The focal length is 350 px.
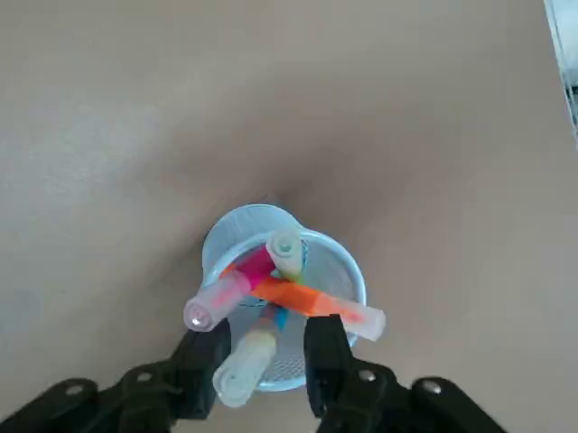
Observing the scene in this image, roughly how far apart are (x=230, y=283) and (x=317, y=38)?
0.182 m

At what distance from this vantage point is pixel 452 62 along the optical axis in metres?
0.273

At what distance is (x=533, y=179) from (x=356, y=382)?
1.020 feet

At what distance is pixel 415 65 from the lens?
266mm

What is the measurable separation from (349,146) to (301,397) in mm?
219

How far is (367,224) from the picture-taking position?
285 mm

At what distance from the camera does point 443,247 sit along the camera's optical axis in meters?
0.310

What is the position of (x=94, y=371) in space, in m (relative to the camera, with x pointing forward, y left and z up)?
(0.253, 0.145, -0.111)

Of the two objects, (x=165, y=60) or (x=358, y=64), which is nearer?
(x=165, y=60)

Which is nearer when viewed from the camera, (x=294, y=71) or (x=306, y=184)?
(x=294, y=71)

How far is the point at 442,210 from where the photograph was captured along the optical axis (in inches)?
11.82

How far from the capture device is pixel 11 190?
0.216 meters

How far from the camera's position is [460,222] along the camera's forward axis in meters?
0.308

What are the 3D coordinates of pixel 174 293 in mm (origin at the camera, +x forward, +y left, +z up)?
(257, 86, -54)

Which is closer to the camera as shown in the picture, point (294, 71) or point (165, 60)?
point (165, 60)

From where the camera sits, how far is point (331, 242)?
17.8 cm

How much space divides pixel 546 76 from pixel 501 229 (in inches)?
5.39

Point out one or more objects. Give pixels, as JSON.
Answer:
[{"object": "mesh cup", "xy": [336, 269]}, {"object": "pale pen", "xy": [239, 373]}]
